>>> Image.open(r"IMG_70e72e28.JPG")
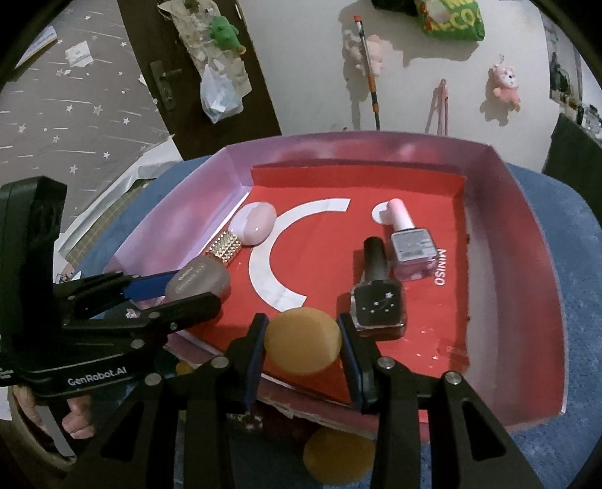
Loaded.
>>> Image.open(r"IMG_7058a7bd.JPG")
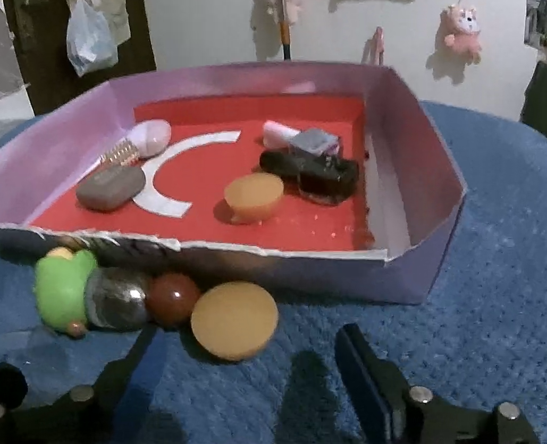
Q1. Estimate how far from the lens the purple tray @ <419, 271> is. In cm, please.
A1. ~13.2 centimetres

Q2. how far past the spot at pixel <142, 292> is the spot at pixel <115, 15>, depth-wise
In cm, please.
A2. ~87.5 centimetres

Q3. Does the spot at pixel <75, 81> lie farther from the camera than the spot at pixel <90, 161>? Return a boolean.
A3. true

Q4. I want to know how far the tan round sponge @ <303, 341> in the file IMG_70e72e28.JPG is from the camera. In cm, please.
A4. ~10.4 centimetres

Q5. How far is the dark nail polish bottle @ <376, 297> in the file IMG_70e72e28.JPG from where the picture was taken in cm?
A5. ~13.4 centimetres

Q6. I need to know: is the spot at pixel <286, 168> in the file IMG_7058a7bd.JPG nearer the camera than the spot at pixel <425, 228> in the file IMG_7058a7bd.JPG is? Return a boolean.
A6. false

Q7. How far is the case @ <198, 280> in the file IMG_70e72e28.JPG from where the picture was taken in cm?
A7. ~15.0 centimetres

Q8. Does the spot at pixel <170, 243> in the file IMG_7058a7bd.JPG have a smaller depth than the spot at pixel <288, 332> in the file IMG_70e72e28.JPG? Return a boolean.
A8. false

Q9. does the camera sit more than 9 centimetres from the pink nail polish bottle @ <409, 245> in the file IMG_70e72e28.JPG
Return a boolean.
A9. true

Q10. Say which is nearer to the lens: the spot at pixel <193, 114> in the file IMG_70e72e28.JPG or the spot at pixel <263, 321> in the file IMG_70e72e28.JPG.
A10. the spot at pixel <263, 321> in the file IMG_70e72e28.JPG

